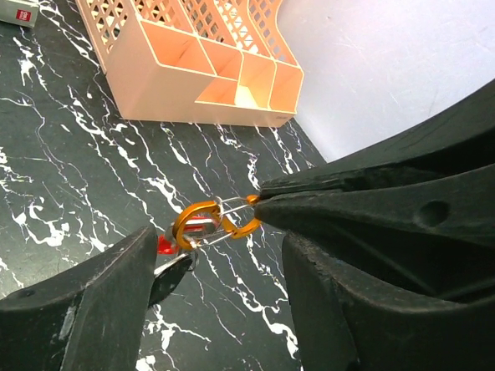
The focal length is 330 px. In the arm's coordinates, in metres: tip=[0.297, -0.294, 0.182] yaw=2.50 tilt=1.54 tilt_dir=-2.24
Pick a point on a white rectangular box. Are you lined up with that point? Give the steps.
White rectangular box: at (18, 9)
Going straight down, the gripper lands at: (217, 237)
Offset right in the picture ≈ -0.155 m
Offset up in the picture ≈ 0.274 m
Picture right, in the arm's axes = (cos(yaw), sin(yaw)) = (cos(2.50), sin(2.50)) = (-0.801, 0.598)
Picture up, in the arm's axes = (-sin(yaw), cos(yaw)) = (-0.598, -0.801)
Move = offset right * picture right + offset up * picture up = -0.155 * (-0.801, 0.598) + 0.274 * (-0.598, -0.801) = (-0.040, -0.312) m
New position = tip + move = (0.297, -0.294) + (-0.040, -0.312) = (0.257, -0.606) m
Length of the move = sqrt((-0.040)^2 + (-0.312)^2) = 0.315 m
Lined up (within 0.02 m)? 0.315 >= 0.02, so no
